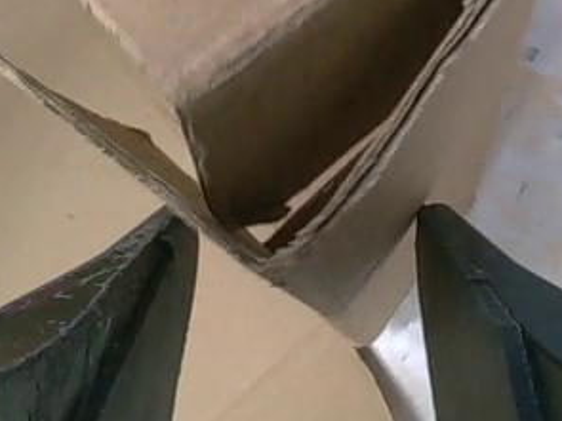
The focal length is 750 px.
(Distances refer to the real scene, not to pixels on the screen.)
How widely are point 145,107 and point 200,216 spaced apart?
211 millimetres

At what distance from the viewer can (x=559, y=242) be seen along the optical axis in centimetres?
24.6

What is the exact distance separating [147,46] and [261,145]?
0.02 meters

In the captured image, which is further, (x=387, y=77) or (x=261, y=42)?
(x=387, y=77)

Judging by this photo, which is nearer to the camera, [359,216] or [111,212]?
[359,216]

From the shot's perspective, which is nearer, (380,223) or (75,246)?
(380,223)

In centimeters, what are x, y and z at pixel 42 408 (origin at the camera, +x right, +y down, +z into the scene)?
(-2.1, 1.7, 6.9)

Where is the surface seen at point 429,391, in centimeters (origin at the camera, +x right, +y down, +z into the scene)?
(5.1, 6.2, 26.2)

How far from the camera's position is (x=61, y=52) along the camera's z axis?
0.33m

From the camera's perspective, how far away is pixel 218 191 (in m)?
0.10

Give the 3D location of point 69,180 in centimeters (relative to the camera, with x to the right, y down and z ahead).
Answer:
(-9.0, -1.4, 32.5)

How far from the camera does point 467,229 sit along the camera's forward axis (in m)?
0.13

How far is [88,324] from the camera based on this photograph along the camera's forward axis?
0.09 metres

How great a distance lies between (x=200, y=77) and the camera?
77 millimetres

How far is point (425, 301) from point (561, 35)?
5.80 inches

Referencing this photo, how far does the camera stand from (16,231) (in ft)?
1.10

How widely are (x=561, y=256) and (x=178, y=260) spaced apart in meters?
0.16

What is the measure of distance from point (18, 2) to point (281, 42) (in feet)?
0.96

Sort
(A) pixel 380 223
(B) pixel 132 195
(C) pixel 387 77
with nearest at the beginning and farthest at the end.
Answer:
(C) pixel 387 77 → (A) pixel 380 223 → (B) pixel 132 195

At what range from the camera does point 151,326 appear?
111mm

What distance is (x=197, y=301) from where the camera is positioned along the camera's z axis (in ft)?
0.98

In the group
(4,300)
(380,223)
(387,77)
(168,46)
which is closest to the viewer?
(168,46)

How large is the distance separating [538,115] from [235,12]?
19.3 cm
